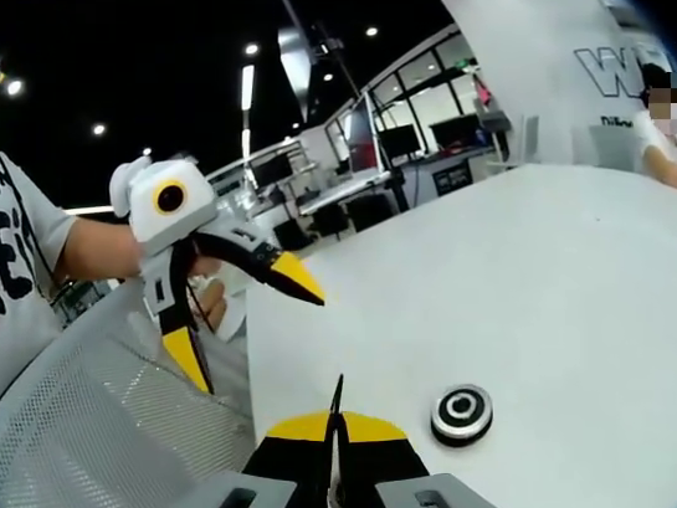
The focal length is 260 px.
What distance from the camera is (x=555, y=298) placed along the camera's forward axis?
194mm

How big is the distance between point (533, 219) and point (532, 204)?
0.089 m

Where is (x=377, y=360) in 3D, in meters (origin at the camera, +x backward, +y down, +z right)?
(-0.229, 0.099, 0.036)

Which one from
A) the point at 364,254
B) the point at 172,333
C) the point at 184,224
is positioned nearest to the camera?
the point at 172,333

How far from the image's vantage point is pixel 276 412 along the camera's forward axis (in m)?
0.207

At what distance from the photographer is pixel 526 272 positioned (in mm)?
252

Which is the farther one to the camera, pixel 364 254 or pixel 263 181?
pixel 263 181

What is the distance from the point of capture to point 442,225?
48.6 centimetres

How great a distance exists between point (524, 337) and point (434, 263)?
19.3cm

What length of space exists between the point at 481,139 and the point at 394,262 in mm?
2199

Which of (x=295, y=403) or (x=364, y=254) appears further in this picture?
(x=364, y=254)

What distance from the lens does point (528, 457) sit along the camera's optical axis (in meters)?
0.089

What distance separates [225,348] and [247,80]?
114.44 inches

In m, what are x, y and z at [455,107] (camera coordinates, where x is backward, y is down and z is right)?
(-2.633, -1.828, 1.408)

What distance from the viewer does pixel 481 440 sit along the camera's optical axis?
0.386 feet

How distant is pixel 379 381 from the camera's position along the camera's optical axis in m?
0.204

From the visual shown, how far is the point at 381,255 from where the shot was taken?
1.509ft

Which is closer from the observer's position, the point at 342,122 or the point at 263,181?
the point at 263,181

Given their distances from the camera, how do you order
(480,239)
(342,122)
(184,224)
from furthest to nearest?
1. (342,122)
2. (480,239)
3. (184,224)

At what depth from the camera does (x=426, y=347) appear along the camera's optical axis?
0.220 meters

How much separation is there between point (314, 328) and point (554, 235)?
0.373 m

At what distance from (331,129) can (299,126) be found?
20.98 inches

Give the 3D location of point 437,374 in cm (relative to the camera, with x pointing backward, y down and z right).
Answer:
(-18.6, 9.6, 8.1)
